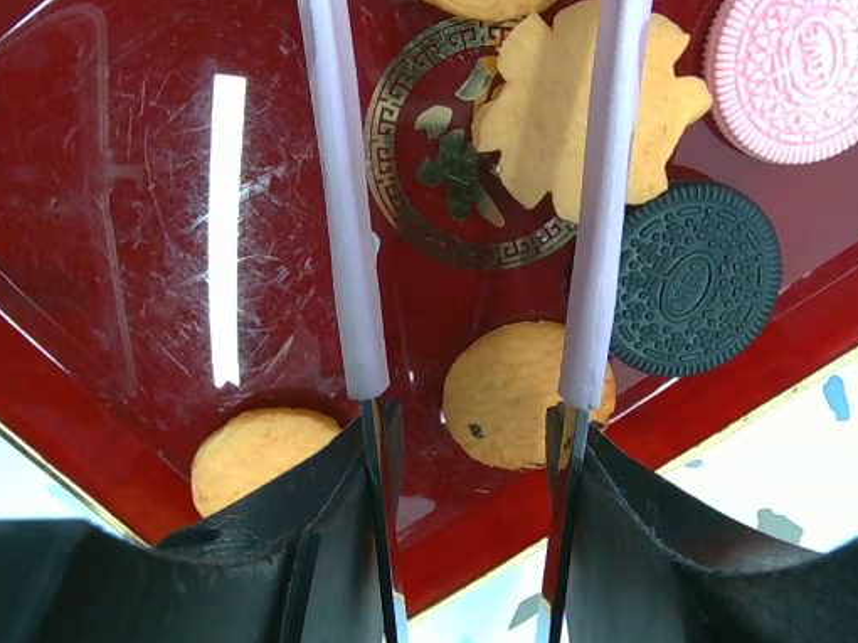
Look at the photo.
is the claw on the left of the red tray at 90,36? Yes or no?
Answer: no
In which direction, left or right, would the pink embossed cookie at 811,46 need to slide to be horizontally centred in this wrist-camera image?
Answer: left
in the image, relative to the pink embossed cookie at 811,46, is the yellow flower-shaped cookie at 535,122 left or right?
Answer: left
